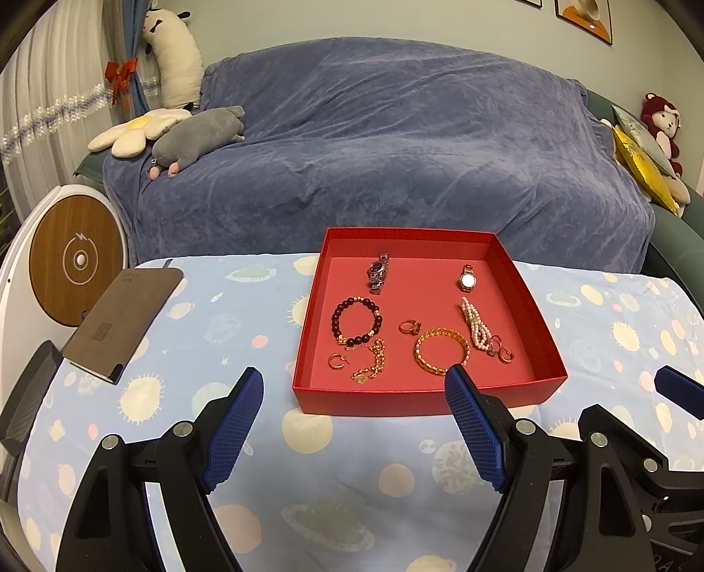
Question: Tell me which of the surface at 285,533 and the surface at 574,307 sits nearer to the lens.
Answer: surface at 285,533

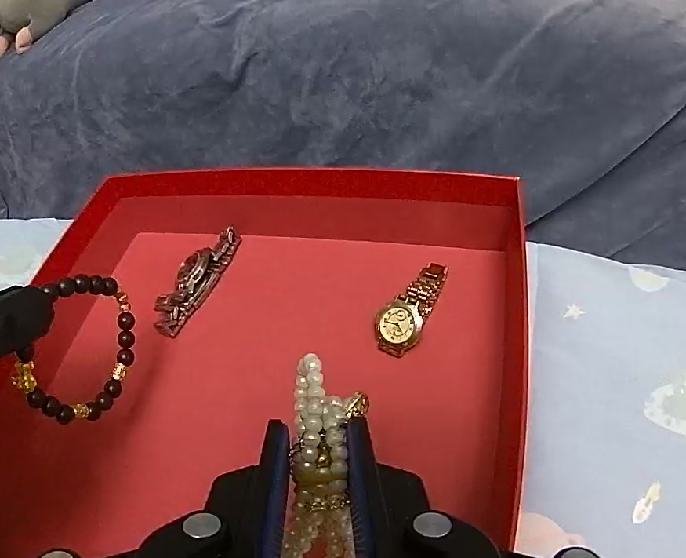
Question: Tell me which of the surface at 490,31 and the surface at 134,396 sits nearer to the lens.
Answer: surface at 134,396

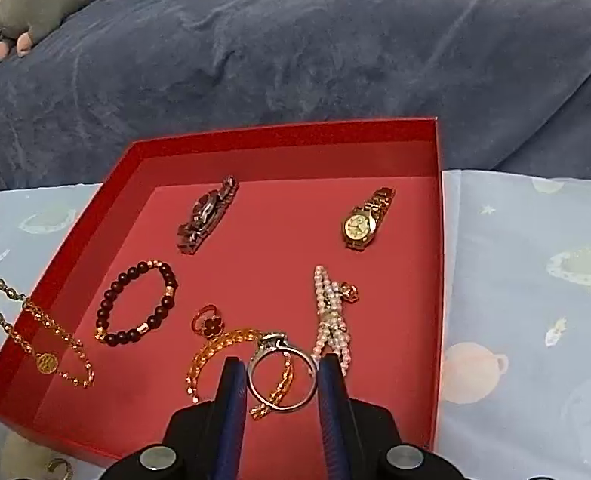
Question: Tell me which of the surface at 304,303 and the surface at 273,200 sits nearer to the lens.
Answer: surface at 304,303

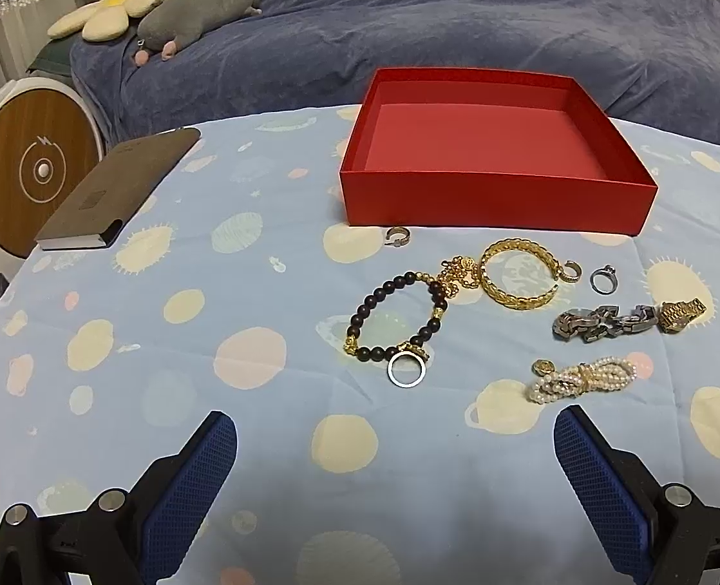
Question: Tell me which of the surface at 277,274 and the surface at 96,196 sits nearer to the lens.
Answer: surface at 277,274

